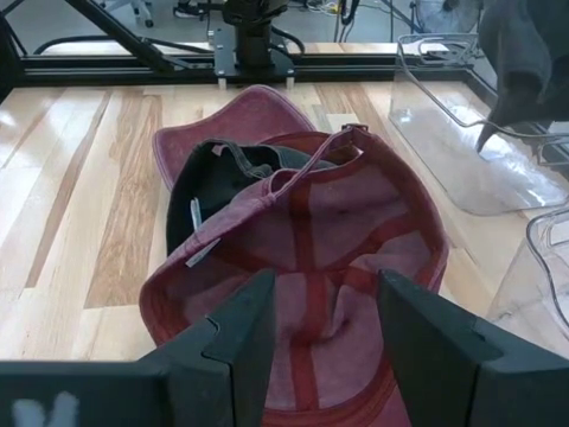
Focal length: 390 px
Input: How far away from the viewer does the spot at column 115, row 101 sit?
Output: 56 centimeters
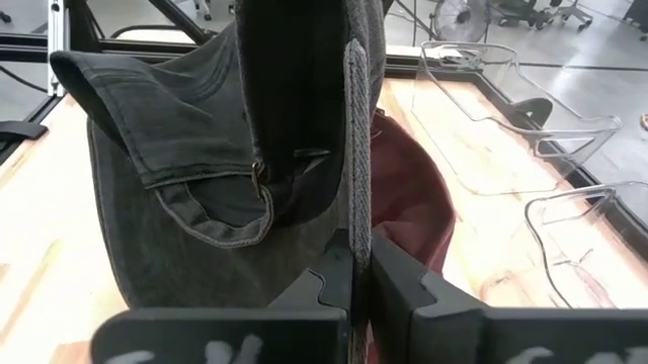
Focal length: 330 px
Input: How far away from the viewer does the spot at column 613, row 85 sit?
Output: 297 centimeters
